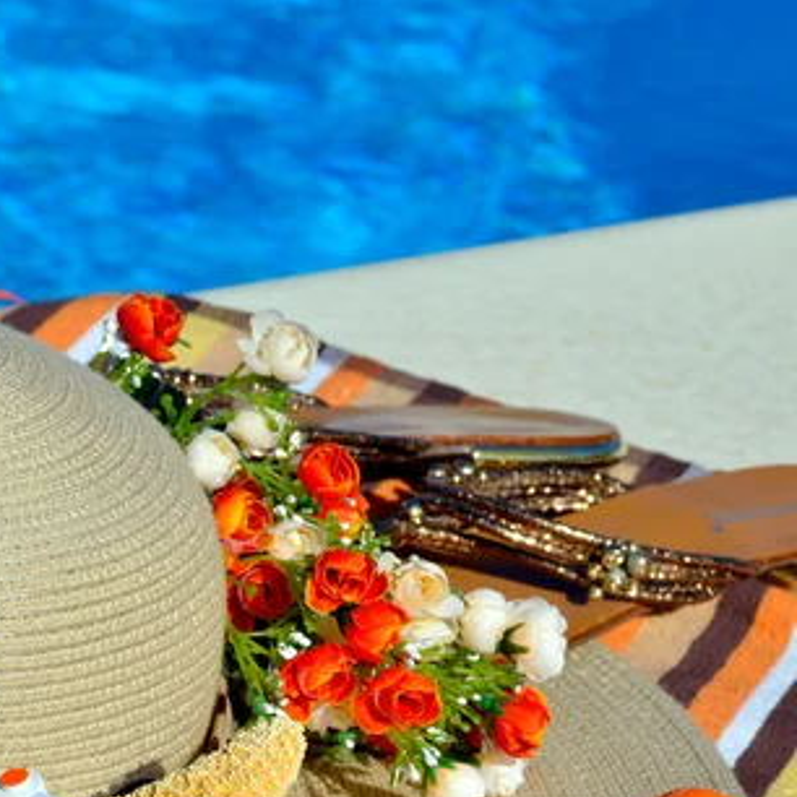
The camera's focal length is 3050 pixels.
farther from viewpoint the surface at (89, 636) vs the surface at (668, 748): The surface at (668, 748)
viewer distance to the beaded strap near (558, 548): 100.0cm
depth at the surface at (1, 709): 78.2cm
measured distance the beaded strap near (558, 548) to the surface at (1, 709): 27.8cm
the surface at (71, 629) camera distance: 78.5cm
